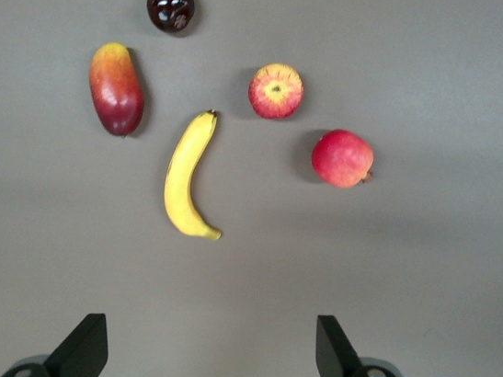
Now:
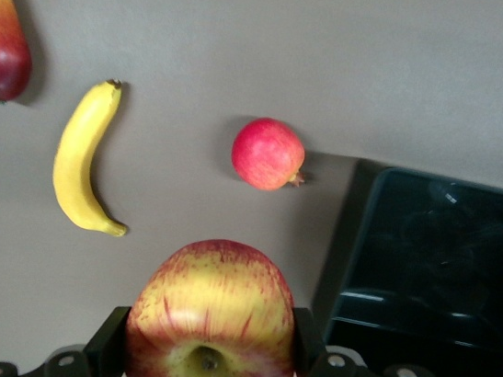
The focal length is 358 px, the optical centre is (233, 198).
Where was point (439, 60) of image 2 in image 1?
[472, 69]
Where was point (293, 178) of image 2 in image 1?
[365, 175]
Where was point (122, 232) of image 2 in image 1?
[218, 236]
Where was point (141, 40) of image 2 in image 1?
[229, 77]
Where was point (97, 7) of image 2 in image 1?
[193, 55]
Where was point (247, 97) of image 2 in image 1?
[318, 114]
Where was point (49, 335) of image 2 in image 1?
[154, 332]
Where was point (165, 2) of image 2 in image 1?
[247, 46]
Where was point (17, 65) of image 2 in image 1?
[136, 106]
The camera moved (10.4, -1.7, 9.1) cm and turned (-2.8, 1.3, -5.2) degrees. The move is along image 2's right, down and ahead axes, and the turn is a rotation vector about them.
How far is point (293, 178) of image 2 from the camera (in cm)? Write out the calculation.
Match in image 1: (365, 175)
Lens distortion: small
Without the rotation = (365, 175) rotated by (2.8, -1.3, 5.2) degrees = (359, 169)
Shift in x = 359 - 293 = 66 px
Pixels from centre = 359 - 233 = 126 px
Depth = (focal length * move right - pixels from centre * move ahead) / shift = (358 * 10.4 - 126 * 9.1) / 66 = (3723.2 - 1146.6) / 66 = 2576.6 / 66 = 39.0 cm
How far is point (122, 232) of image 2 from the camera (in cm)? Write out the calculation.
Match in image 1: (218, 236)
Lens distortion: small
Without the rotation = (218, 236) rotated by (2.8, -1.3, 5.2) degrees = (207, 217)
Shift in x = 207 - 122 = 85 px
Pixels from centre = 207 - 233 = -26 px
Depth = (focal length * move right - pixels from centre * move ahead) / shift = (358 * 10.4 - (-26) * 9.1) / 85 = (3723.2 - (-236.6)) / 85 = 3959.8 / 85 = 46.6 cm
